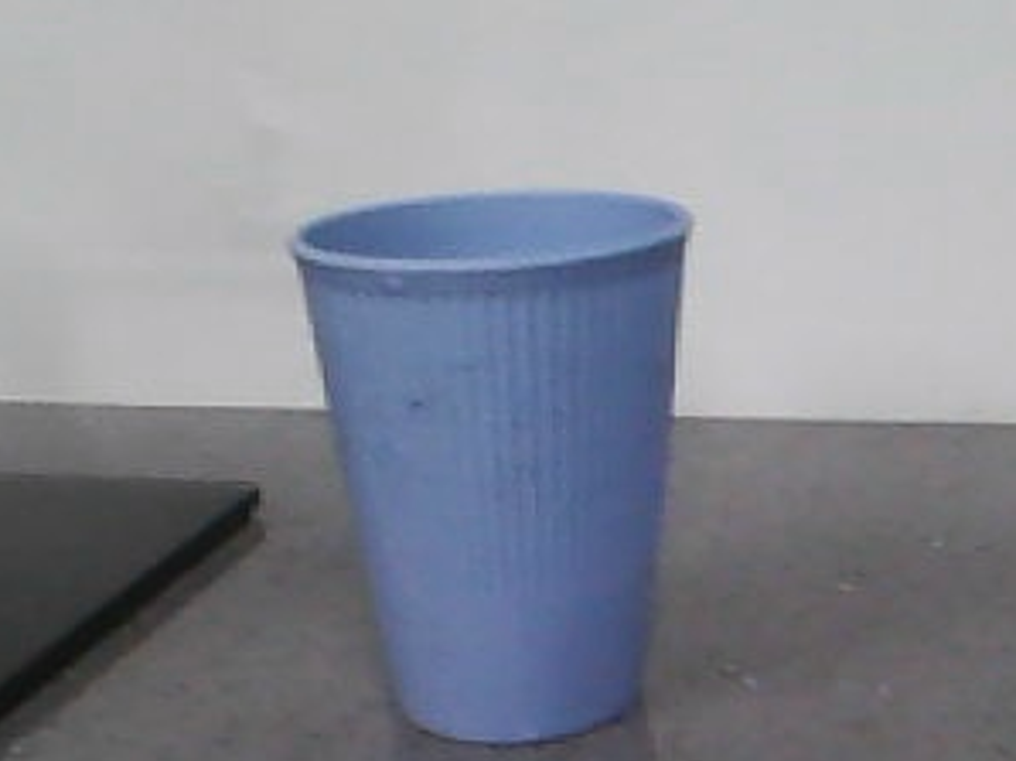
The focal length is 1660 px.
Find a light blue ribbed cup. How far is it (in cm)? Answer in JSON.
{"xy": [496, 329], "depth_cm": 30.5}
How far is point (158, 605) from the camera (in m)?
0.438
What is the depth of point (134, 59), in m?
0.569
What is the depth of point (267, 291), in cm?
59.1
